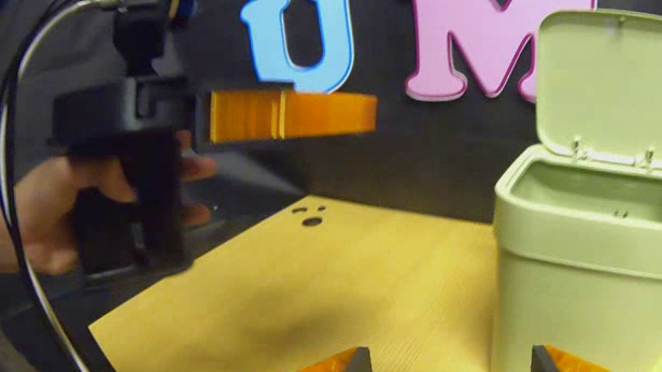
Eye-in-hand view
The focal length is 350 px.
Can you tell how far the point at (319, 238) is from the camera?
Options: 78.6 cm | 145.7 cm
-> 78.6 cm
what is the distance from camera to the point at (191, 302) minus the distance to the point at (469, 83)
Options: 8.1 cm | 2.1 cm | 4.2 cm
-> 8.1 cm
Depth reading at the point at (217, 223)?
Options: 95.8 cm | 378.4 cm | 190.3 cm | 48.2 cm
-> 95.8 cm
